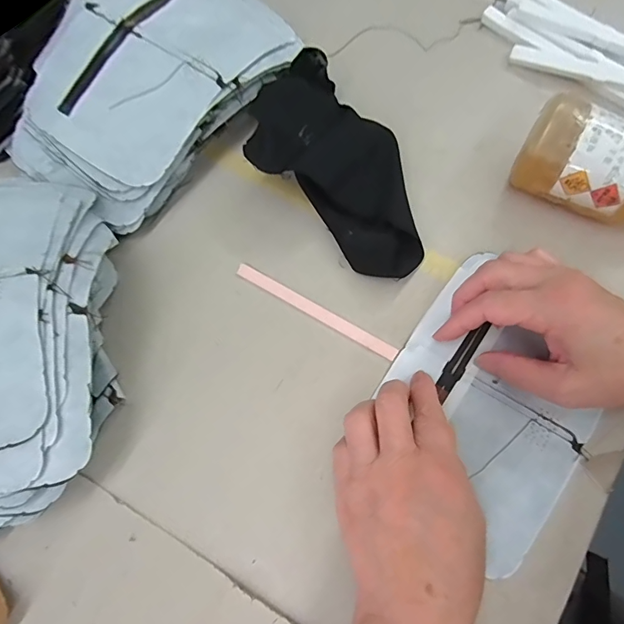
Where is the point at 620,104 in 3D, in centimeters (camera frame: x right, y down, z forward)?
(25.7, -17.1, 36.1)

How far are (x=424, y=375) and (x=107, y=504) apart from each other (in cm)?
22.6

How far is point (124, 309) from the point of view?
1.129ft

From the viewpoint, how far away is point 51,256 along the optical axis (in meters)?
0.295

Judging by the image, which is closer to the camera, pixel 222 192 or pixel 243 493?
pixel 243 493

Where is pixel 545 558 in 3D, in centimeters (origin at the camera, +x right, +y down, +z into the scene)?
(14.4, 15.2, 24.4)

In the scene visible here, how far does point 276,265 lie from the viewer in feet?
1.126

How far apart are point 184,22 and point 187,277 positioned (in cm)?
20.0

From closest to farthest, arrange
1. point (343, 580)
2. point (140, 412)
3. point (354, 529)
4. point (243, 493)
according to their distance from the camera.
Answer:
point (354, 529) → point (343, 580) → point (243, 493) → point (140, 412)

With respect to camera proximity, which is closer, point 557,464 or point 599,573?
point 557,464

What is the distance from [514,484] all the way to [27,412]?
11.62 inches

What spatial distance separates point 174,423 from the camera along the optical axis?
0.308 metres

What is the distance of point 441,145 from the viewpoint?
0.366m

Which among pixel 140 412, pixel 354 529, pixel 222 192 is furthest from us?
pixel 222 192

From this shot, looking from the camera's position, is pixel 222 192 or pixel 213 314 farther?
pixel 222 192

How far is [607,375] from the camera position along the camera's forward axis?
23.0cm

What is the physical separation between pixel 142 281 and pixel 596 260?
1.130 ft

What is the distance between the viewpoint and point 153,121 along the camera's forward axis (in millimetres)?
352

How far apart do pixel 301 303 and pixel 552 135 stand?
8.04 inches

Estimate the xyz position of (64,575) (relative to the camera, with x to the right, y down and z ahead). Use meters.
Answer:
(-0.156, 0.168, 0.276)

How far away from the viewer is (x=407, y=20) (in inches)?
16.60

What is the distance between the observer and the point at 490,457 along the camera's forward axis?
267 millimetres

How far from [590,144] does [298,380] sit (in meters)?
0.250
